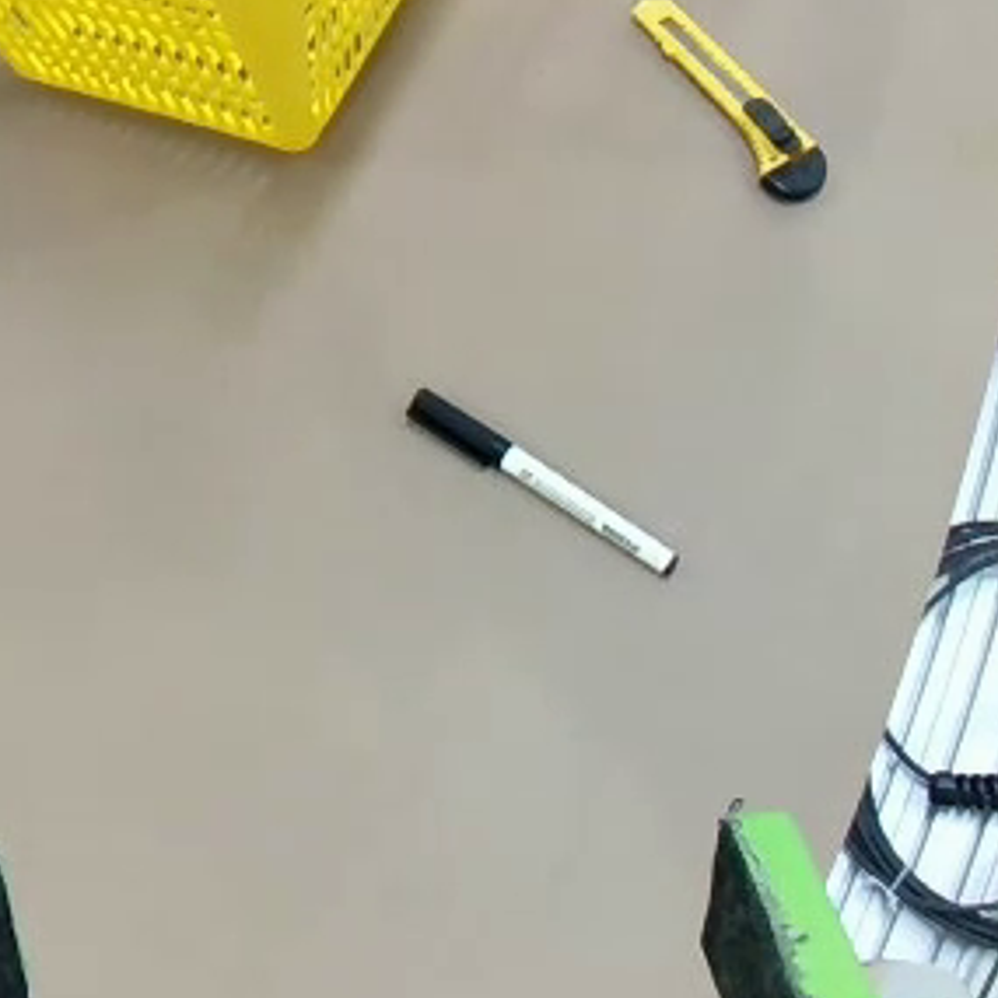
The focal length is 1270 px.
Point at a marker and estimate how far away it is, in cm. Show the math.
Location: (449, 425)
Endpoints: (415, 402), (673, 565)
Span in pixels = √((673 - 415)² + (565 - 402)²) = 305 px
True span ≈ 13.3 cm
Distance = focal length × true span / span in pixels = 1270 × 13.3 / 305 = 55.4 cm
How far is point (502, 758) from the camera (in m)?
0.505
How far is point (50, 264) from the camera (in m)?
0.634
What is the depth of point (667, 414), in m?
0.552
